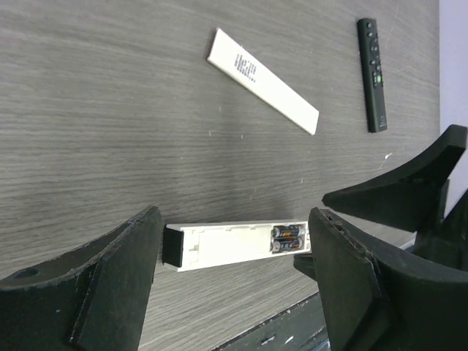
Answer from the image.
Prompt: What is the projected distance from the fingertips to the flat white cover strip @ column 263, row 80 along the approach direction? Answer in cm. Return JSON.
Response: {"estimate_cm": 17.0}

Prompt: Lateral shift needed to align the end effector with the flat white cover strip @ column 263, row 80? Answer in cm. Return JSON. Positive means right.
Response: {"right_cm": 1.9}

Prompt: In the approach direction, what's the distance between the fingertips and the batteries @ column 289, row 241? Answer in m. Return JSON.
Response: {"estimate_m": 0.056}

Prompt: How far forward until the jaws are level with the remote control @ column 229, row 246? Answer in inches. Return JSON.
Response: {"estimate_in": 1.1}

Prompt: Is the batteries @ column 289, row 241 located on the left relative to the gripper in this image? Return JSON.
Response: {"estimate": false}

